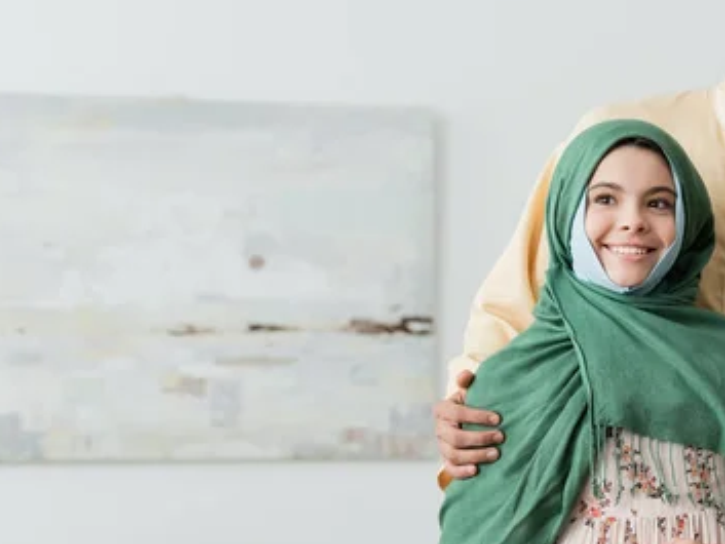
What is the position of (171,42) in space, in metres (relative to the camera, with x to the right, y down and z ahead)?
(-0.48, -0.58, 4.28)

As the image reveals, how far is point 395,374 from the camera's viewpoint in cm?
429

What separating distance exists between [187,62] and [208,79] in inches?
2.6

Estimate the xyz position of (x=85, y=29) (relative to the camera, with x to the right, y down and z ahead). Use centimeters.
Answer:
(-70, -61, 427)

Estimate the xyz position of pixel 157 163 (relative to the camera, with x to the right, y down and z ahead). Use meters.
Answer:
(-0.52, -0.27, 4.26)

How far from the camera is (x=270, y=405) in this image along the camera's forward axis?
13.9 ft

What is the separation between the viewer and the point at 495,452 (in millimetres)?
1849

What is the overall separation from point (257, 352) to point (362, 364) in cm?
27

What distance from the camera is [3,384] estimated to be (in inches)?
165

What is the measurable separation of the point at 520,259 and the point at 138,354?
7.45 feet

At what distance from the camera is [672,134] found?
84.3 inches

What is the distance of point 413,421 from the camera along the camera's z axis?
4.28 m

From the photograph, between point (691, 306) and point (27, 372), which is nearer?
point (691, 306)

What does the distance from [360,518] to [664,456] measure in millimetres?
2532

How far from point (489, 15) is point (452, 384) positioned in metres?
2.48

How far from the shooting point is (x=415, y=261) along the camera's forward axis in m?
4.31

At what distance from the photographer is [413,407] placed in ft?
14.0

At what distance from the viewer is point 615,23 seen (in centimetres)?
437

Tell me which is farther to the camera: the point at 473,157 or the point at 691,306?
the point at 473,157

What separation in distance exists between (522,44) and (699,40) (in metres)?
0.47
